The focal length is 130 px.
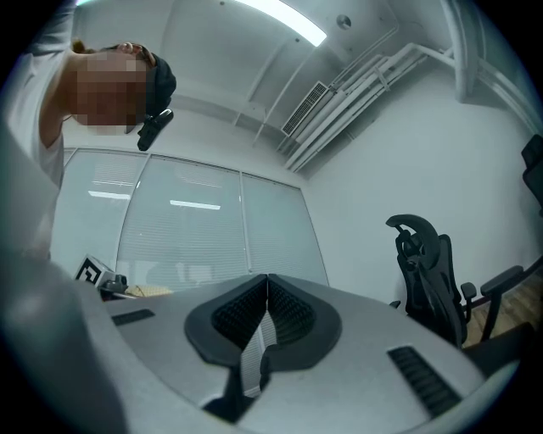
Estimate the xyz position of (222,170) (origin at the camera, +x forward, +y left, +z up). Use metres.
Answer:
(1.497, 0.605, 0.544)

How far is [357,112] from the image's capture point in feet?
4.342

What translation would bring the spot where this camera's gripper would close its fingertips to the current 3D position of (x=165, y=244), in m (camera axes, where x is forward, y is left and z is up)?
(0.728, 0.837, -0.188)

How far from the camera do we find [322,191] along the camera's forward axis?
6.843ft

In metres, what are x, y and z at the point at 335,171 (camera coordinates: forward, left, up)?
(1.933, -1.061, 0.707)

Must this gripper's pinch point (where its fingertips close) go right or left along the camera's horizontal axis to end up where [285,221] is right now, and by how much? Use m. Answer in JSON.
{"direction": "right", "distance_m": 0.191}

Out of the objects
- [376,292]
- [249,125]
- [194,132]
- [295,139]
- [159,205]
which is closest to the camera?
[159,205]

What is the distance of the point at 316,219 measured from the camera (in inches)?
78.81

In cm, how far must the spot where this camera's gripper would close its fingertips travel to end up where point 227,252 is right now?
109.7

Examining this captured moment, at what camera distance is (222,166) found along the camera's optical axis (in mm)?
1492

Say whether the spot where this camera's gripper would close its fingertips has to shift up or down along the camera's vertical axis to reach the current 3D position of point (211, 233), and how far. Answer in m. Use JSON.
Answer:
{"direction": "down", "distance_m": 0.121}

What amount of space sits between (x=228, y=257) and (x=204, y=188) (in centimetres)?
75.3

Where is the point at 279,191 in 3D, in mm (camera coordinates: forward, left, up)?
(1868, -122, 330)

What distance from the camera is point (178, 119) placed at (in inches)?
57.57

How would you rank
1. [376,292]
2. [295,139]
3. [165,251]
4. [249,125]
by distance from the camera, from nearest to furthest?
[165,251]
[376,292]
[295,139]
[249,125]

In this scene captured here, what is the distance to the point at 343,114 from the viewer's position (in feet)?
4.640

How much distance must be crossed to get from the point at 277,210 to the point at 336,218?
89.8 cm

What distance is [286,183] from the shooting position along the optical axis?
2.021 metres

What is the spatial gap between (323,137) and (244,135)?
136.4 centimetres

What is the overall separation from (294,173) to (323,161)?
0.582m

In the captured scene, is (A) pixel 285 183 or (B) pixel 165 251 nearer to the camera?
(B) pixel 165 251

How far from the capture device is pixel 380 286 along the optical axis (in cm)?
112.9

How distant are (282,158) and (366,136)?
4.939 feet

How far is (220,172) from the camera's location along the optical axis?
1.461 metres

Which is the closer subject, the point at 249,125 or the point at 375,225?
the point at 375,225

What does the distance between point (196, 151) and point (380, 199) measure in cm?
239.5

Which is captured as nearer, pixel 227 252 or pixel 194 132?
pixel 227 252
